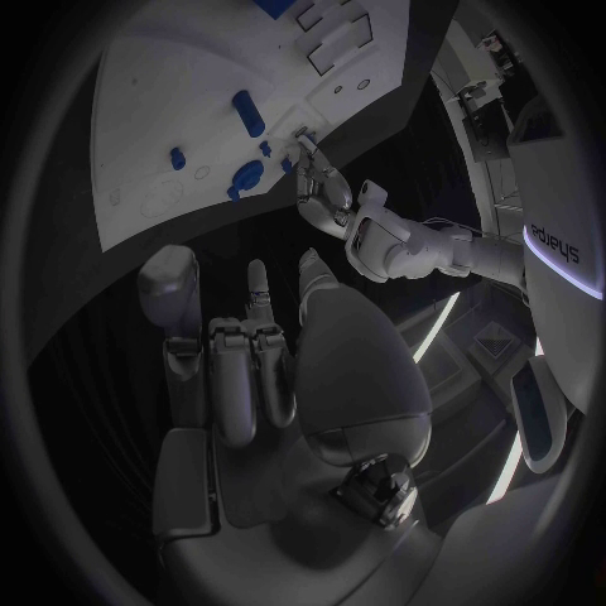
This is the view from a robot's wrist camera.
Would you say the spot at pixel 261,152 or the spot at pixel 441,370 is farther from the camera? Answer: The spot at pixel 441,370
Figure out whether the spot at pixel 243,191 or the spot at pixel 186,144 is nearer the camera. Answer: The spot at pixel 186,144
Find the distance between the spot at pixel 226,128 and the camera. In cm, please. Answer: 13.2 cm
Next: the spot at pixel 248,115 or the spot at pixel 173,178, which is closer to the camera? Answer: The spot at pixel 248,115
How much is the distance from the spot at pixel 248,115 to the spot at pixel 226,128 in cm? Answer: 4.5 cm
